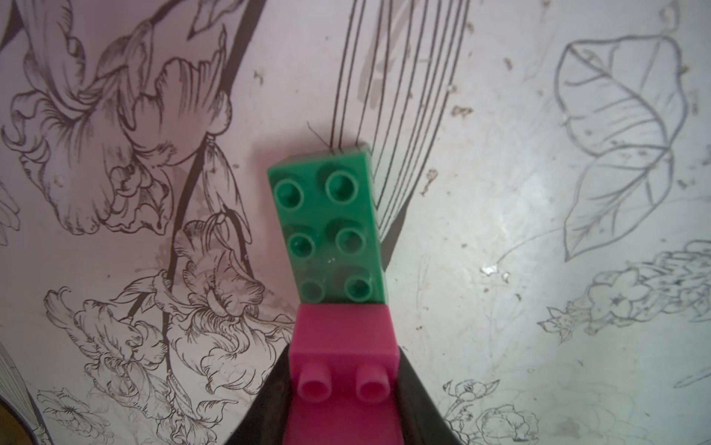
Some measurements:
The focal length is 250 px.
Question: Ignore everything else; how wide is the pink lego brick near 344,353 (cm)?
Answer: approx. 3.2cm

